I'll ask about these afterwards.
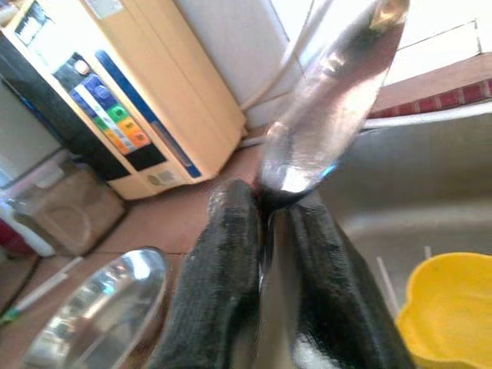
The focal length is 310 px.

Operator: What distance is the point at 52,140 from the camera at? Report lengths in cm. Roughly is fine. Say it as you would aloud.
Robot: Forty-eight centimetres.
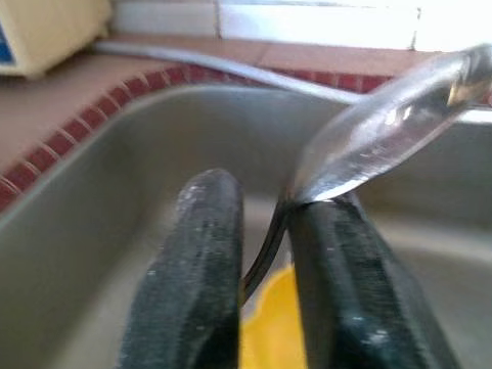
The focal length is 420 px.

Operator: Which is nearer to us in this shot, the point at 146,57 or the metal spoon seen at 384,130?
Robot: The metal spoon seen at 384,130.
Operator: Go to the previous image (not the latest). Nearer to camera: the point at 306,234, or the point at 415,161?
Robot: The point at 306,234.
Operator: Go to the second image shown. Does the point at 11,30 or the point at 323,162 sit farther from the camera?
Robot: The point at 11,30.
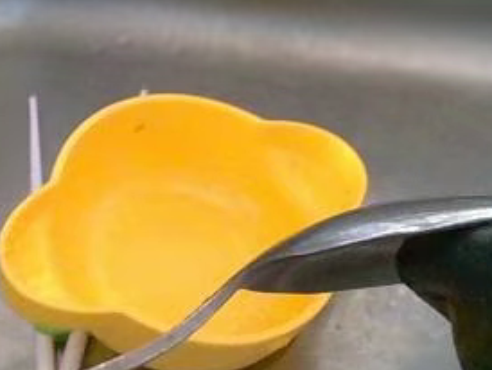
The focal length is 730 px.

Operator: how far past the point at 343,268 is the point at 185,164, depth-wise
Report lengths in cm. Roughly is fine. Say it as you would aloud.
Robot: Sixteen centimetres.
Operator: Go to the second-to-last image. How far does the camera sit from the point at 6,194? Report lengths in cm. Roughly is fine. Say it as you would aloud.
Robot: Twenty-four centimetres.
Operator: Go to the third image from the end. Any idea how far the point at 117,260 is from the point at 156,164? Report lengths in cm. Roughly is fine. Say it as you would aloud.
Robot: Fourteen centimetres.
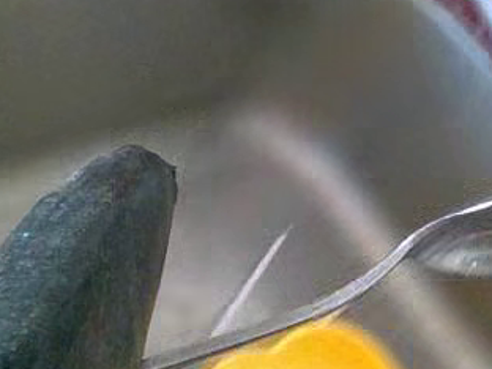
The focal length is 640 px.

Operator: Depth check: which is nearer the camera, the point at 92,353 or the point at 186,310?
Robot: The point at 92,353.
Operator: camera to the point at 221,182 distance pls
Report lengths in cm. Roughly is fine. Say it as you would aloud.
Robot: Thirty-six centimetres.
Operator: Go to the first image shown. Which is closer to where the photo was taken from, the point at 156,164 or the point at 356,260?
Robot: The point at 356,260.
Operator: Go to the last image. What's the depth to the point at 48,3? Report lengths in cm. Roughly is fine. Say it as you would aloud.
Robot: Twenty-three centimetres.
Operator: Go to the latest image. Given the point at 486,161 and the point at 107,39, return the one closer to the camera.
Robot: The point at 107,39.
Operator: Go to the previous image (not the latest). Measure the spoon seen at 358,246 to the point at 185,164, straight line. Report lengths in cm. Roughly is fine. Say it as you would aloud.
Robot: Seventeen centimetres.
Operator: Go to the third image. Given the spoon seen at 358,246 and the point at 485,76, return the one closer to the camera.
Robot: The spoon seen at 358,246.
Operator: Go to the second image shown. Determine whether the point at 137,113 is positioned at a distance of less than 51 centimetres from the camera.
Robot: Yes.
